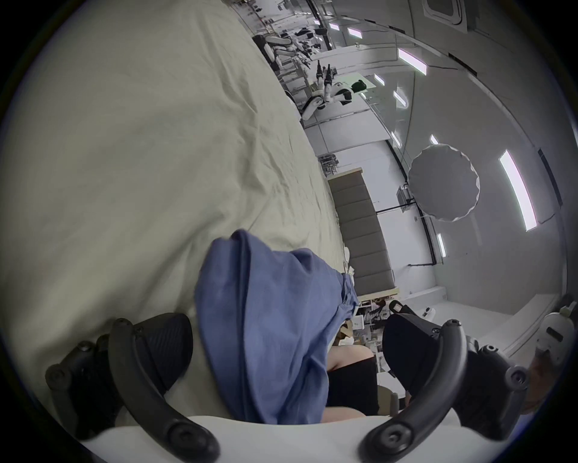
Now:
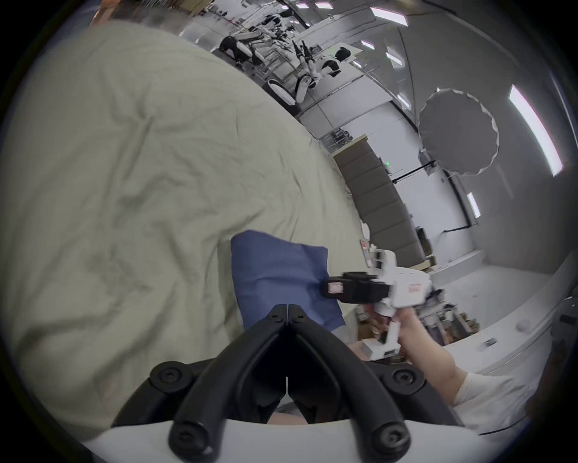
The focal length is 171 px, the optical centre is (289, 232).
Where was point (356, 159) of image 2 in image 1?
[348, 188]
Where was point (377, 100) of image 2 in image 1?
[376, 137]
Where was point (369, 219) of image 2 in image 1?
[350, 244]
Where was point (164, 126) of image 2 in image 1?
[257, 126]
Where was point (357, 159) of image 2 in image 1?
[349, 188]
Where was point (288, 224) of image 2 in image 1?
[318, 241]
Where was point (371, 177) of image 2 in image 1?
[359, 208]
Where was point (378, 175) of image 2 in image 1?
[366, 207]
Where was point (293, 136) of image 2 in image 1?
[310, 159]
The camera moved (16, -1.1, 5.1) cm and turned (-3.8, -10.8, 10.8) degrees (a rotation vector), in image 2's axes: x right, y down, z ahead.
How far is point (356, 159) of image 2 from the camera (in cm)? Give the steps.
Same point in image 1: (348, 188)
Lens distortion: too large to triangulate
Depth ≈ 129.8 cm
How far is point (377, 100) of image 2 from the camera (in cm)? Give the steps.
Same point in image 1: (376, 137)
Lens distortion: too large to triangulate
Depth ≈ 207.6 cm
